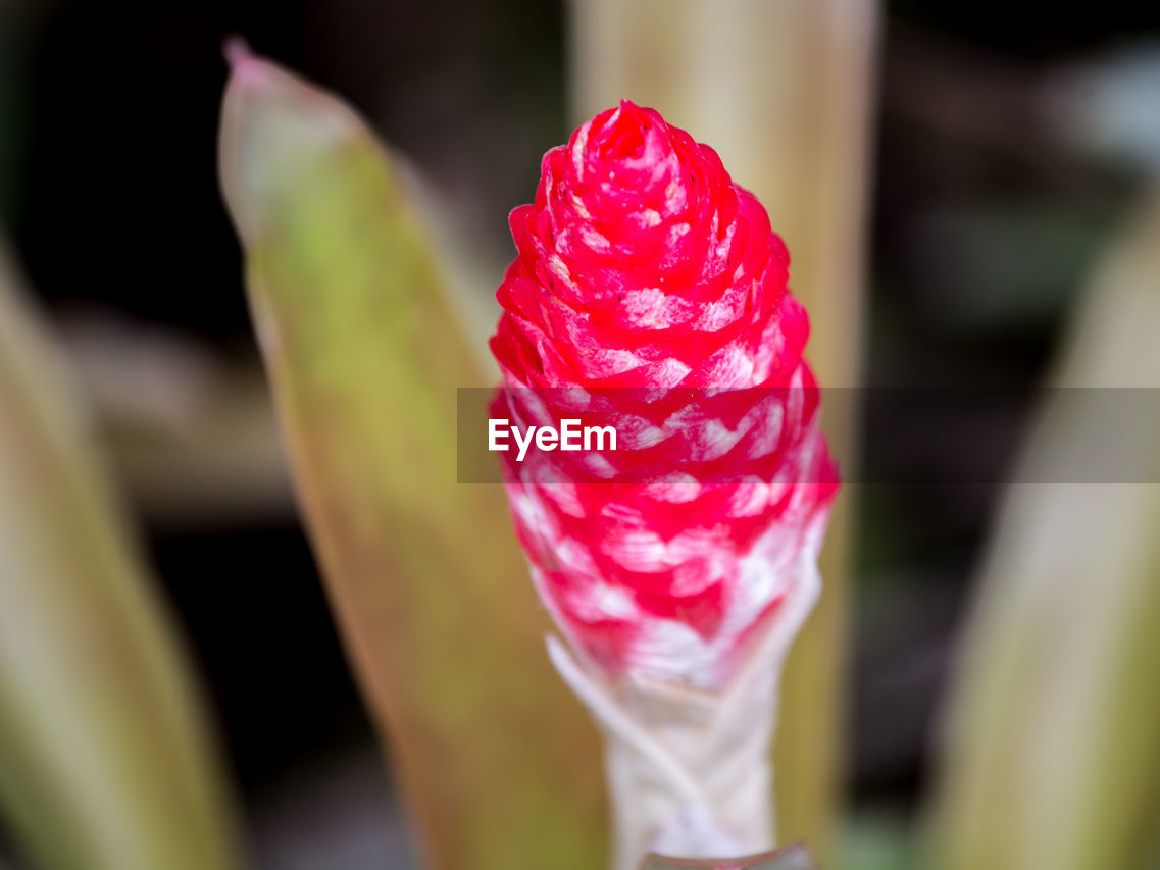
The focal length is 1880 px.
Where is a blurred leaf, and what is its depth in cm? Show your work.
Location: (404, 482)
Endpoints: (266, 64), (527, 861)
Apparent size = √((527 − 266)² + (861 − 64)²) = 839 px
Real size ≈ 16.0 cm
Depth = focal length × real size ÷ apparent size = 1880 × 16.0 ÷ 839 = 35.9 cm
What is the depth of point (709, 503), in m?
0.27
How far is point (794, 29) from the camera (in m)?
0.41
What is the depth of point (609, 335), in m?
0.26
